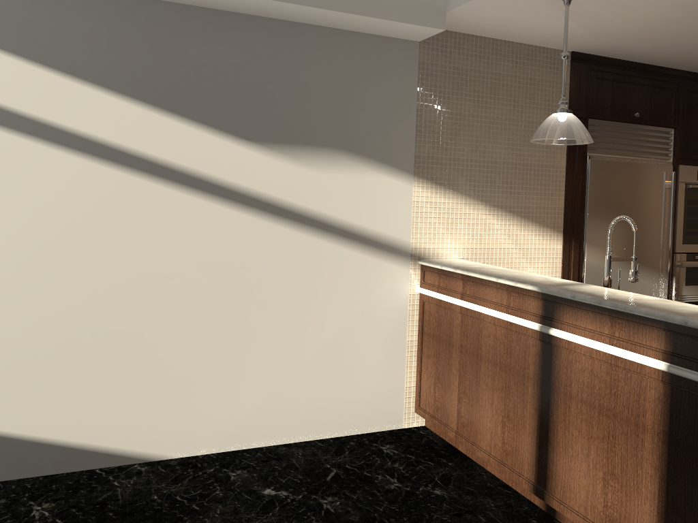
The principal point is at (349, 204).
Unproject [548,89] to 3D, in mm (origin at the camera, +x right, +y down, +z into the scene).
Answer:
(1414, -817, 4268)

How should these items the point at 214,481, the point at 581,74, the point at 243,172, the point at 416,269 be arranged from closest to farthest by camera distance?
the point at 214,481 < the point at 243,172 < the point at 416,269 < the point at 581,74

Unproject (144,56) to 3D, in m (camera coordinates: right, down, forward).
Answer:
(-1.09, -0.79, 3.19)

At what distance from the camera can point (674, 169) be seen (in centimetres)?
480

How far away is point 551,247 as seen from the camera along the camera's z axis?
4.32m

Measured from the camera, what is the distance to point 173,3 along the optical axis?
10.6 feet

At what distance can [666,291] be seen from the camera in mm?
4745

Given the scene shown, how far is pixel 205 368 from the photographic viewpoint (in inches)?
133

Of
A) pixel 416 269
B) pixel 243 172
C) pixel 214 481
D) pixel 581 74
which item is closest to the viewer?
pixel 214 481

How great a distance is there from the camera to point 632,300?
98.4 inches

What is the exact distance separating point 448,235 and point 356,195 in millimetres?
718

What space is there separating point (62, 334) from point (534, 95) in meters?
3.32

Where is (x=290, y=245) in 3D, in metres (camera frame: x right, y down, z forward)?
(-0.35, 0.24, 3.54)

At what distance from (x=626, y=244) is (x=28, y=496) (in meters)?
4.18

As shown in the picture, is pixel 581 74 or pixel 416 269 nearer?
pixel 416 269

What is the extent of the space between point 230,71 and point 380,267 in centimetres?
149

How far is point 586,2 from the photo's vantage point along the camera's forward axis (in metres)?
3.28

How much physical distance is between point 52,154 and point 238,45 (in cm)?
114

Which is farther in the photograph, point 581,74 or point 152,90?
point 581,74

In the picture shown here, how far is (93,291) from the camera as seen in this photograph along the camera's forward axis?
3.12 m

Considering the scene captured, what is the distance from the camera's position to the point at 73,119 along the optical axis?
306cm

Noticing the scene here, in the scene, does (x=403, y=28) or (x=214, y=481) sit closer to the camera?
(x=214, y=481)

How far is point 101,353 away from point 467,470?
2.07 metres
